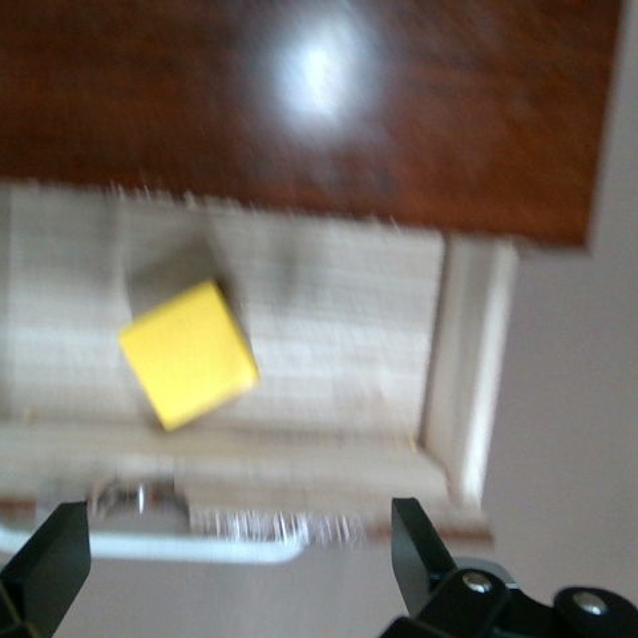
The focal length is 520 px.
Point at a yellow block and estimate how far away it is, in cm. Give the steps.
Location: (186, 351)
Endpoints: (162, 305), (217, 406)
Size in the image = sqrt((217 - 162)^2 + (406 - 305)^2) = 115 px
Real size: about 5.8 cm
Depth = focal length * real size / size in the image = 520 * 5.8 / 115 = 26.2 cm
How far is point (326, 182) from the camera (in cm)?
19.5
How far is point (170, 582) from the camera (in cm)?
41.2
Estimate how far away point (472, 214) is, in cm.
20.1
